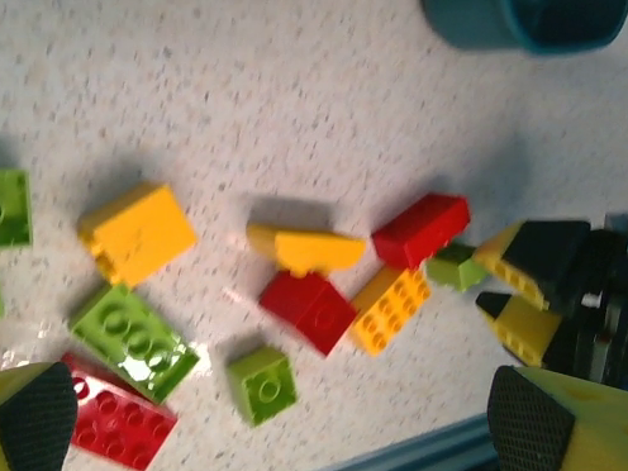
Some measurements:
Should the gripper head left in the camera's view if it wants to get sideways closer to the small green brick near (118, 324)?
Yes
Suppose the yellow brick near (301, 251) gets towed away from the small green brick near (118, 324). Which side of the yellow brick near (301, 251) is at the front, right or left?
Right
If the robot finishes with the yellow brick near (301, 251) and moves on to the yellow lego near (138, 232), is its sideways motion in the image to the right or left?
Left
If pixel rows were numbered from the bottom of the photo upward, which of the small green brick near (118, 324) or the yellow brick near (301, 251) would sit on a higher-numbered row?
The yellow brick
